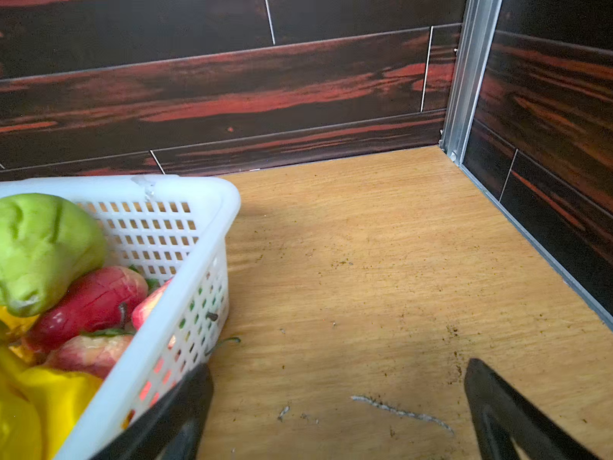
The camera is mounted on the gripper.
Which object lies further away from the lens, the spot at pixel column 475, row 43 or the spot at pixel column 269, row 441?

Probably the spot at pixel column 475, row 43.

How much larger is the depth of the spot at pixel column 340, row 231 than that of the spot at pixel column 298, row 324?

The spot at pixel column 340, row 231 is farther by 8 centimetres.

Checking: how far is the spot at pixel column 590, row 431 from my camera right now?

It's 13 centimetres away.

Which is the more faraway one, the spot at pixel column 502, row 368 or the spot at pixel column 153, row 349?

That's the spot at pixel column 502, row 368.

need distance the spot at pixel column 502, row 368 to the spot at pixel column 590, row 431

Roughly 5 centimetres in a straight line.

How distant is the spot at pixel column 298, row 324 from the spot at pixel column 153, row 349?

Best guess: 13 centimetres.

